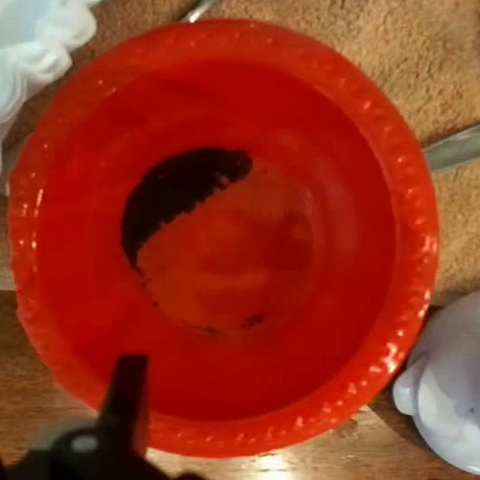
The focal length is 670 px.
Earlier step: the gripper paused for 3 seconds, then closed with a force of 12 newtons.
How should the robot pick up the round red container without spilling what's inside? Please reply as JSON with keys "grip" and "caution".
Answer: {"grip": "pinch the raised rim firmly from one side", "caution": "keep it level and move slowly so the dark material inside stays put"}
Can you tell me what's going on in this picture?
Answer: Seen from above, a red bowl with some dark material at the bottom sits on a table, with pale white objects and bits of metal utensils around it.
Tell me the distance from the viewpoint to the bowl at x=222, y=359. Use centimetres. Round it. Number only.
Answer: 27
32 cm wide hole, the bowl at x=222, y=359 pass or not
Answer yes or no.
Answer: yes
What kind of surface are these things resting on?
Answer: They are on a wooden surface partly covered by a tan, textured mat or cloth.
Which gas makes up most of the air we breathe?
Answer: Nitrogen
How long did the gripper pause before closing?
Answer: The gripper paused for 3 seconds.
